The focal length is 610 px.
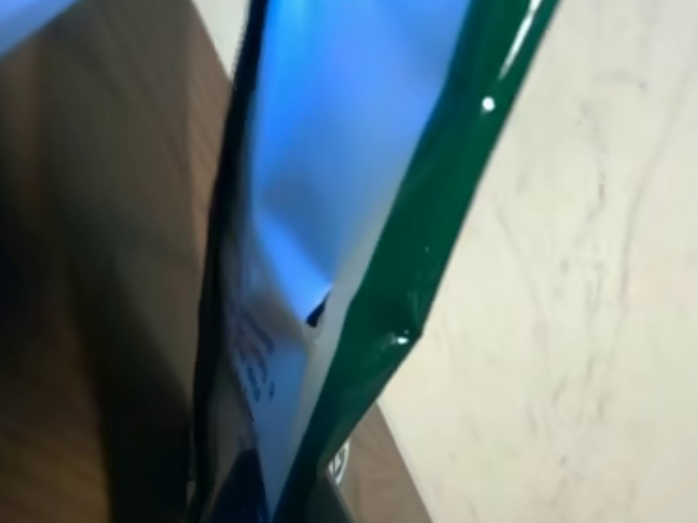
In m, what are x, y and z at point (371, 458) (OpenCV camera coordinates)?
(0.016, 0.147, 0.459)

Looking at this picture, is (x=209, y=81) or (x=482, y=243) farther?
(x=482, y=243)

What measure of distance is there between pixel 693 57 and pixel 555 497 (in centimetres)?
43.8

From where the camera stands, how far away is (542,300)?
1.154 ft

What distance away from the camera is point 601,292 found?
338mm

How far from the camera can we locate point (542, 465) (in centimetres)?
51.7

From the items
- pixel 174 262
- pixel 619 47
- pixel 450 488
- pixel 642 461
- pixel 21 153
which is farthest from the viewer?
pixel 450 488

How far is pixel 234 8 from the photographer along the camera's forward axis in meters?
0.235

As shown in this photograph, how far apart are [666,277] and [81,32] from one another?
0.287m

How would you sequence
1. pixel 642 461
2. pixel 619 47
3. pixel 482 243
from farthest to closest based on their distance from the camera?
pixel 642 461, pixel 482 243, pixel 619 47

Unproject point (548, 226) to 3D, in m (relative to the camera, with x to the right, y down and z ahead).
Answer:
(0.094, -0.016, 0.308)

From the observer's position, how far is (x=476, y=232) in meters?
0.319

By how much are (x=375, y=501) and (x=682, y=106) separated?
0.342 meters

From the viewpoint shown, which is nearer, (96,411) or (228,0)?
(96,411)

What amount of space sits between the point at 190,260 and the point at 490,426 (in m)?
0.331

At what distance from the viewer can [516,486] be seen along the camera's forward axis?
0.559m

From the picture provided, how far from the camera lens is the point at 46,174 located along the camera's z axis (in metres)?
0.154

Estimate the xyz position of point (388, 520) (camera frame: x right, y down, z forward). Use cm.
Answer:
(3.1, 21.2, 50.3)

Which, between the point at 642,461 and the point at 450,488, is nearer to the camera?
the point at 642,461

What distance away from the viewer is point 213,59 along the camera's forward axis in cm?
24.4

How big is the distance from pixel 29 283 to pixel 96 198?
0.037 meters

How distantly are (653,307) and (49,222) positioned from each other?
303mm

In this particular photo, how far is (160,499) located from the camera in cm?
20.1
